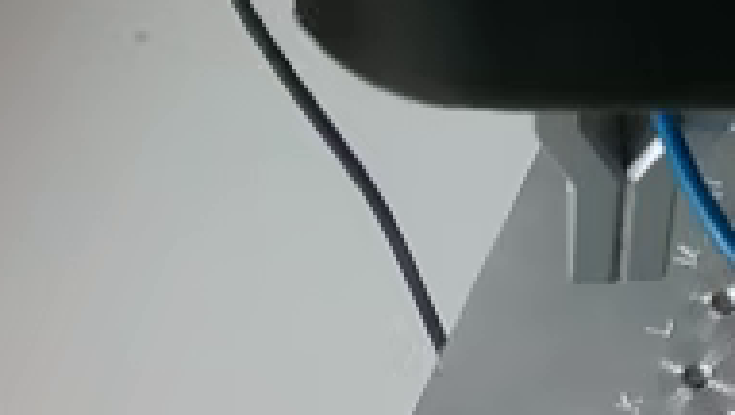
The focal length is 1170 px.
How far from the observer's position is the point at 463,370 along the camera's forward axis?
0.927 ft

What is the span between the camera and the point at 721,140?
0.943ft

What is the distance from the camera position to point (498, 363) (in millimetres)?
280

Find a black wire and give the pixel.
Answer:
(282, 63)

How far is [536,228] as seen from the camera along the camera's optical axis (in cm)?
29.5

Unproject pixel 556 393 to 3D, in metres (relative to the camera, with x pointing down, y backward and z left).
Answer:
(0.044, -0.271, -0.044)

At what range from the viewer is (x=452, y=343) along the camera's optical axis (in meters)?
0.29

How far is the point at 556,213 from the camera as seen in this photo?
29.6 cm

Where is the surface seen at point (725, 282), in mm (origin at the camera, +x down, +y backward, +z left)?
(18, -268, -84)

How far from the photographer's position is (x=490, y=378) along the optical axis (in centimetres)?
27.9

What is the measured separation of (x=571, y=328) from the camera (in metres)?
0.28
